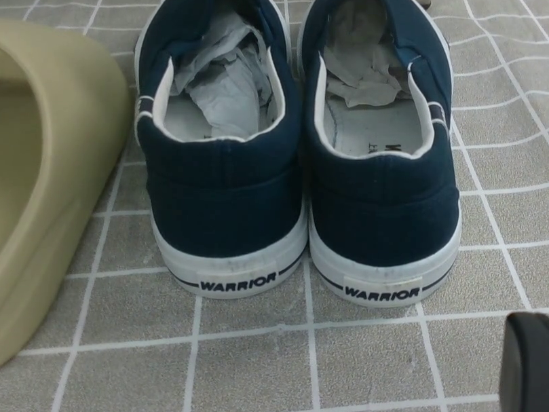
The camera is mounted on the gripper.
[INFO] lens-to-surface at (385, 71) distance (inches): 12
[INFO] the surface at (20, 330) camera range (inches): 10
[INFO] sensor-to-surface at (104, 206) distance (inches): 13
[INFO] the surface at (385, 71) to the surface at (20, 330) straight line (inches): 8
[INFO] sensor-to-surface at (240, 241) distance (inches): 10
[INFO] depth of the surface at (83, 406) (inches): 10
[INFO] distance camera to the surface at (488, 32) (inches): 18
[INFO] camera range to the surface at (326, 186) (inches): 10
